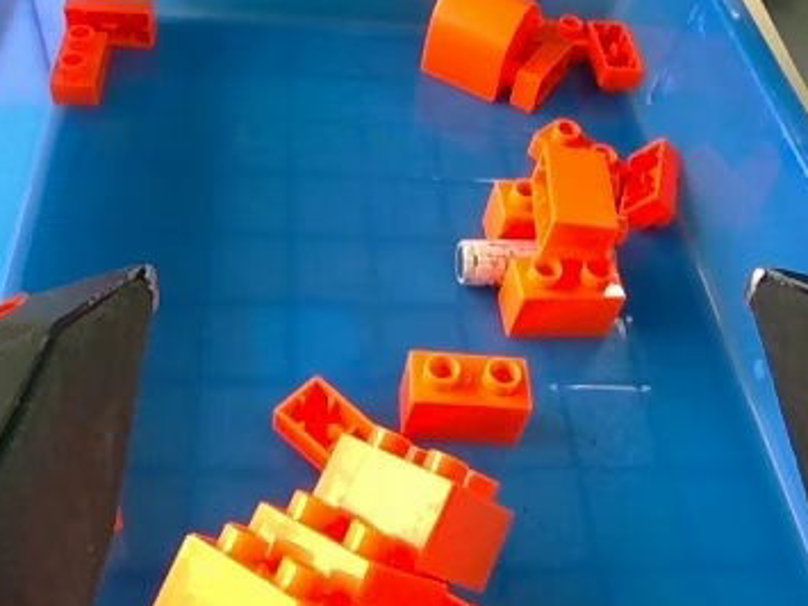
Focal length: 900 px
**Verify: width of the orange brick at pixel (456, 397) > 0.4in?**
Yes

